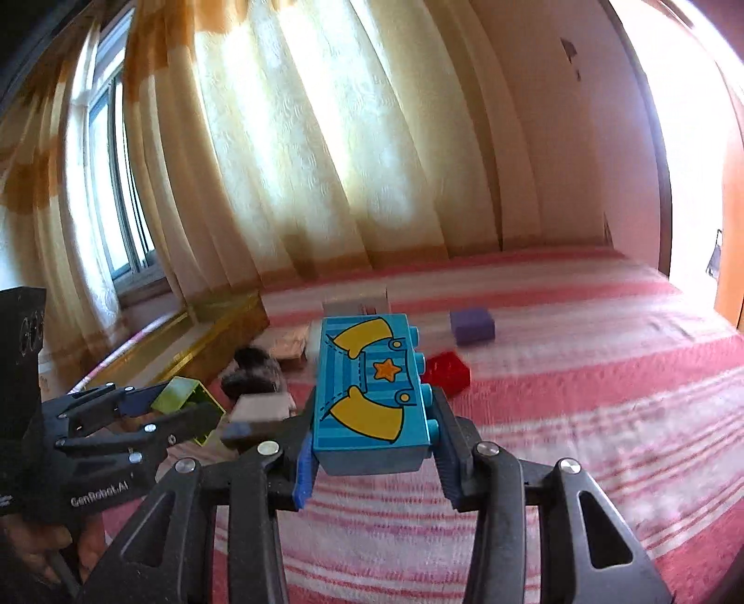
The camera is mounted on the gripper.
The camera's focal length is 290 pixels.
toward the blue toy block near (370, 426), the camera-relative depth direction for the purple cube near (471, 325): closer
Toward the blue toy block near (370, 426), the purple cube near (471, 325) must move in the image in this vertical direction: down.
